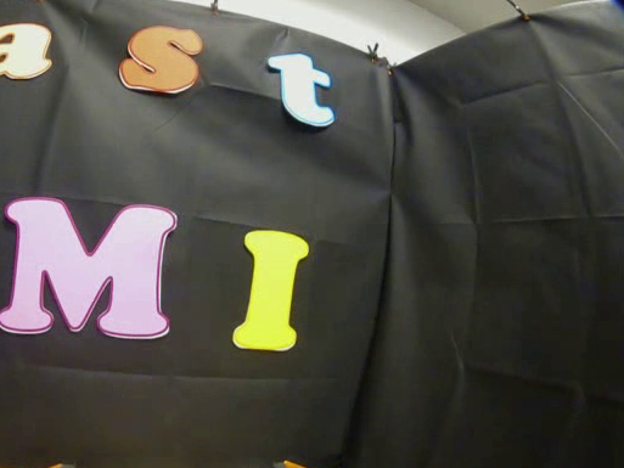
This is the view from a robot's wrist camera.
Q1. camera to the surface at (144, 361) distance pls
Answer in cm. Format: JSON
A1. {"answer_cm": 71.9}

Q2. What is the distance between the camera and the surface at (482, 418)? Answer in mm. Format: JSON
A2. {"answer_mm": 753}

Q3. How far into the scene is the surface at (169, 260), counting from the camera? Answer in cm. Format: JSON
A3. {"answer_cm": 79.1}

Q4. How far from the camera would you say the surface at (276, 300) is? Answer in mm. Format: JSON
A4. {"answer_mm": 913}

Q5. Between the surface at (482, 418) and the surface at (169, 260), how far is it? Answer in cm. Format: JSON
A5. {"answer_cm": 80.3}

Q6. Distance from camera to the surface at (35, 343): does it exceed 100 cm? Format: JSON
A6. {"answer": false}

